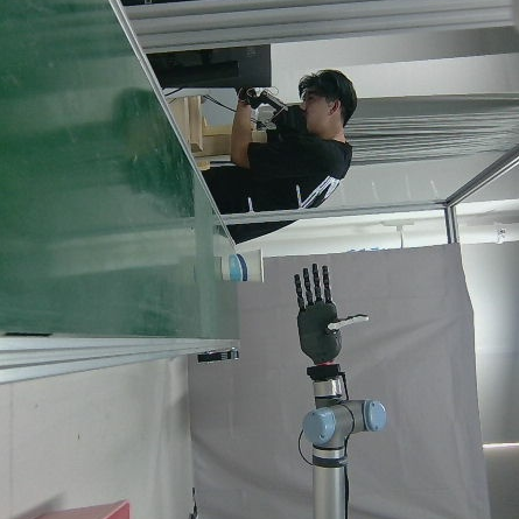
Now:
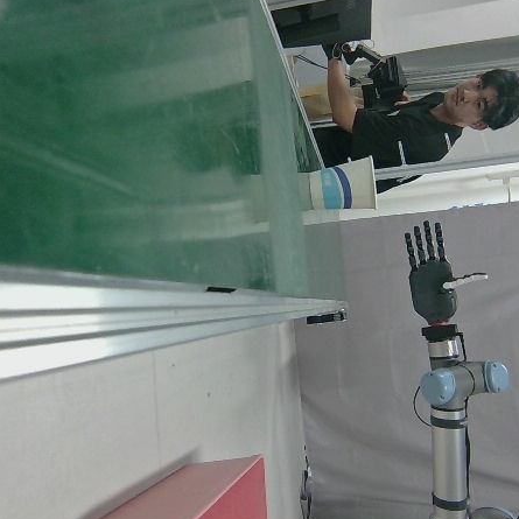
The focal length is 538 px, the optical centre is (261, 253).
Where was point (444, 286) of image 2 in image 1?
[329, 327]
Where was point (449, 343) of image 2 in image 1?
[333, 382]
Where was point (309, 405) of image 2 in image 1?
[199, 445]
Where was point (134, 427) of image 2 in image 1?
out of view
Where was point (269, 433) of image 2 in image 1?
[151, 476]
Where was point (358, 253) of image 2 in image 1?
[254, 292]
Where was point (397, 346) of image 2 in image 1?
[288, 385]
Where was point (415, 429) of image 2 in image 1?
[302, 469]
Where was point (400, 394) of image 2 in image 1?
[290, 433]
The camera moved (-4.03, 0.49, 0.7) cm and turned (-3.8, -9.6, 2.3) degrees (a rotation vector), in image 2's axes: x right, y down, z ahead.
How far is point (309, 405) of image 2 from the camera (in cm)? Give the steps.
Match in image 1: (199, 445)
Lens distortion: small
With the camera's turn undone = (199, 445) rotated by (3.8, 9.6, -2.3) degrees = (297, 405)
Shift in x = 297 − 309 = -12 px
Pixels from centre = 297 − 261 = 36 px
Depth = (focal length × move right − pixels from centre × move ahead) / shift = (538 × (-4.03) − 36 × 0.7) / (-12) = (-2168.14 − 25.2) / (-12) = -2193.34 / (-12) = 182.8 cm
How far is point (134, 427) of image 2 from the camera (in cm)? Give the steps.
Match in image 1: out of view, so can't triangulate
Estimated depth ≈ 59.2 cm
